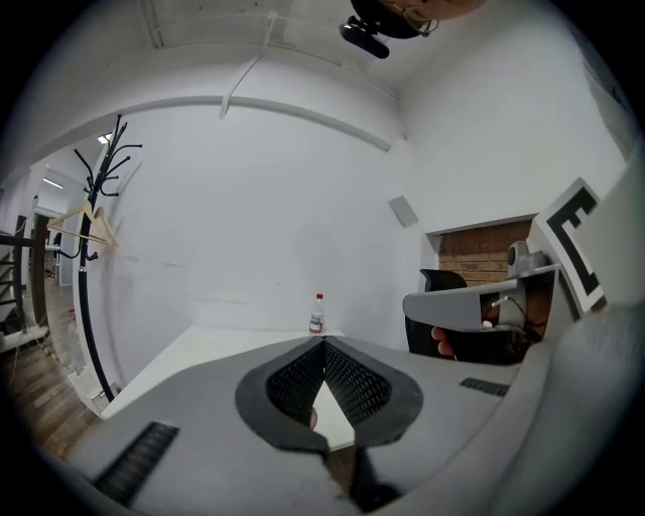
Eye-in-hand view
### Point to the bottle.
(316,314)

